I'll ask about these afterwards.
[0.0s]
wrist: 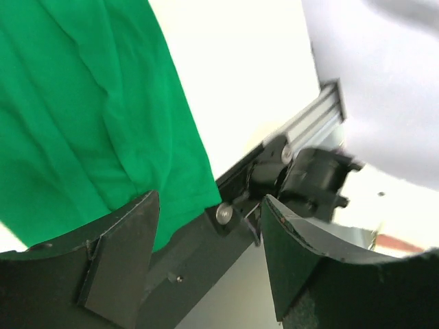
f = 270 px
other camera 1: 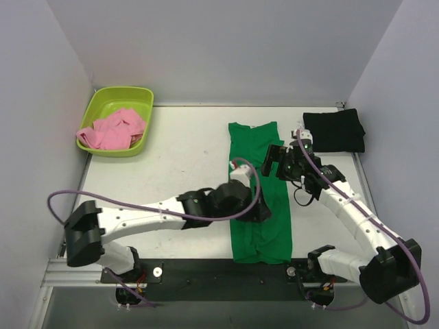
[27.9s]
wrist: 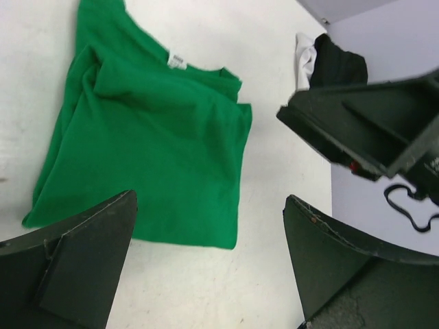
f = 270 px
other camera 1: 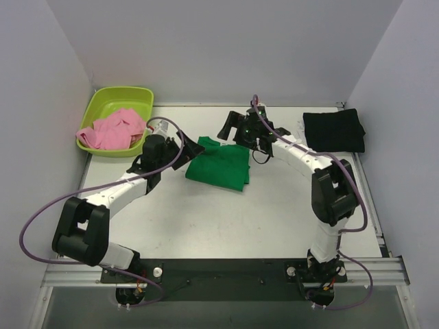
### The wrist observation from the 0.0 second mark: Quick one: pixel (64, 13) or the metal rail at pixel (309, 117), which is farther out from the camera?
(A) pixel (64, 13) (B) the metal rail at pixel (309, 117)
(B)

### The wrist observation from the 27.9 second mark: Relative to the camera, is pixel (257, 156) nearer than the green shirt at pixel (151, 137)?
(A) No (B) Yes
(A)

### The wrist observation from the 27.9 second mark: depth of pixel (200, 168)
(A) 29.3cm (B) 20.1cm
(A)

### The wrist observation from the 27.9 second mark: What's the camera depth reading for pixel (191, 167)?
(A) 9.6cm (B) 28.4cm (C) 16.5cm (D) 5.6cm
(B)

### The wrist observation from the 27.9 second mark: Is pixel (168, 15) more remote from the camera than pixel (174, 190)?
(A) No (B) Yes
(B)

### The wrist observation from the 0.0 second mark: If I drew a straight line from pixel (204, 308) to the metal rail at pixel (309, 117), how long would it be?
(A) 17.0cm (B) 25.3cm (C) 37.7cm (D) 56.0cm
(C)

